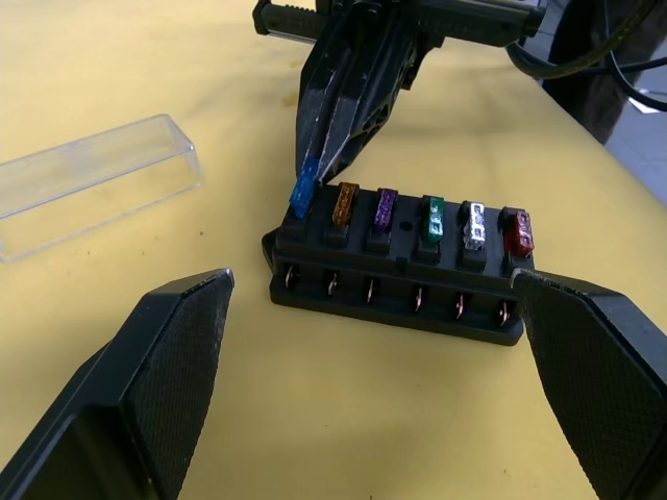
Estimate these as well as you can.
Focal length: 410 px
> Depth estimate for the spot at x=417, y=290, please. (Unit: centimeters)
15.0
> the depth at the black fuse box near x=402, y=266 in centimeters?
14.8
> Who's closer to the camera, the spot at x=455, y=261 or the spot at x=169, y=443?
spot at x=169, y=443
